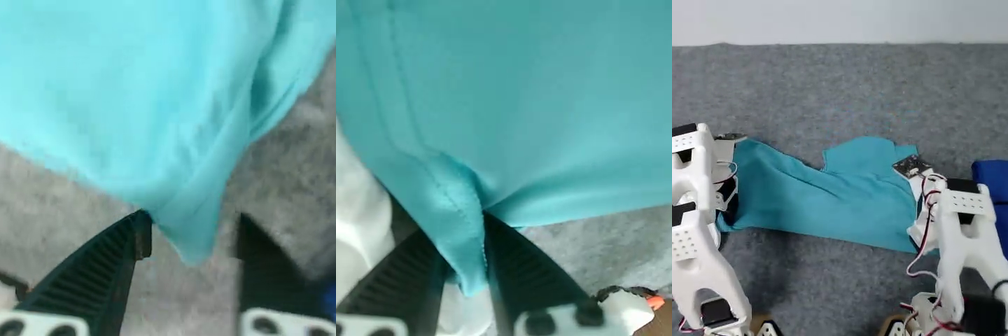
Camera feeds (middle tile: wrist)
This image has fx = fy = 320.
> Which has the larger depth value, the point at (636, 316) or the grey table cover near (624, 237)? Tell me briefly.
Farther: the point at (636, 316)
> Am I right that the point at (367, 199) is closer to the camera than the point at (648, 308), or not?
yes
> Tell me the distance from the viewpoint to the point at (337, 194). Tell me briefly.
3.0 in.
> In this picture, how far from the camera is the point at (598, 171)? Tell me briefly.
Somewhere near 4.7 in.
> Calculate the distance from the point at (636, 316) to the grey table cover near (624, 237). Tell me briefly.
About 4.1 in apart.
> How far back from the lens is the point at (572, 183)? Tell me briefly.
I'd estimate 4.7 in.
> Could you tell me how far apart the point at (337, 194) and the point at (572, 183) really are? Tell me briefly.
Around 3.1 in.
